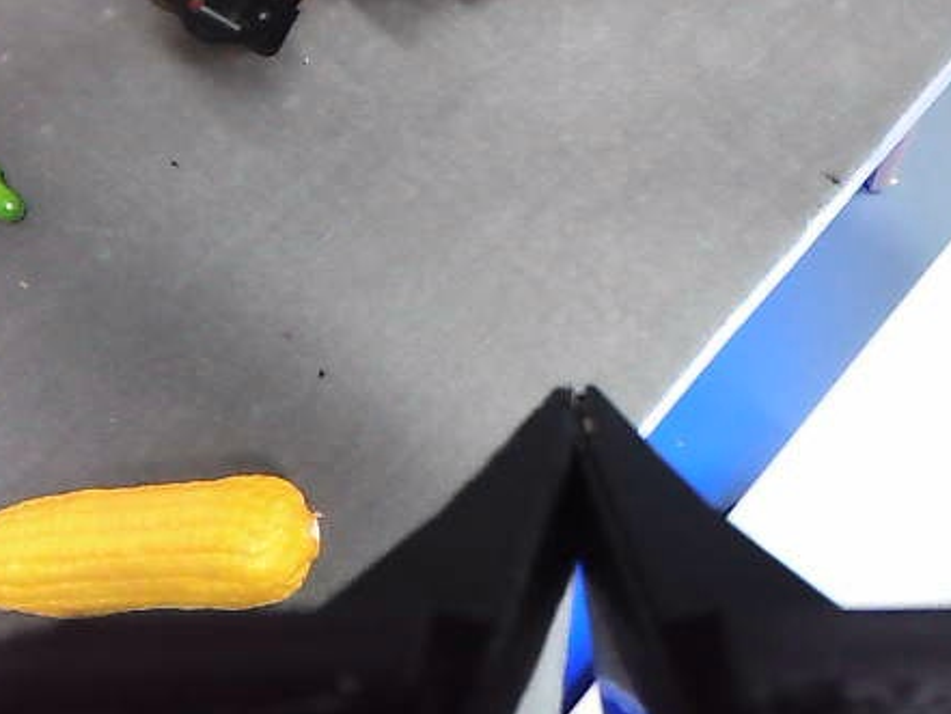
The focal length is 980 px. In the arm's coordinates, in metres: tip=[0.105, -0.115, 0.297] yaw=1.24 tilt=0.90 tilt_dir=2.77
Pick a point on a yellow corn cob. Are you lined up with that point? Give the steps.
Yellow corn cob: at (225, 542)
Going straight down, the gripper lands at: (542, 700)
Offset right in the picture ≈ -0.115 m
Offset up in the picture ≈ 0.047 m
Picture right, in the arm's axes = (cos(yaw), sin(yaw)) = (cos(1.24), sin(1.24)) = (0.325, 0.946)
Picture up, in the arm's axes = (-sin(yaw), cos(yaw)) = (-0.946, 0.325)
Move = offset right × picture right + offset up × picture up = -0.115 × (0.325, 0.946) + 0.047 × (-0.946, 0.325) = (-0.082, -0.094) m
Target = tip + move = (0.105, -0.115) + (-0.082, -0.094) = (0.023, -0.209) m
Distance to move = √((-0.082)² + (-0.094)²) = 0.125 m
Lined up (within 0.02 m)? 0.125 ≥ 0.02, so no
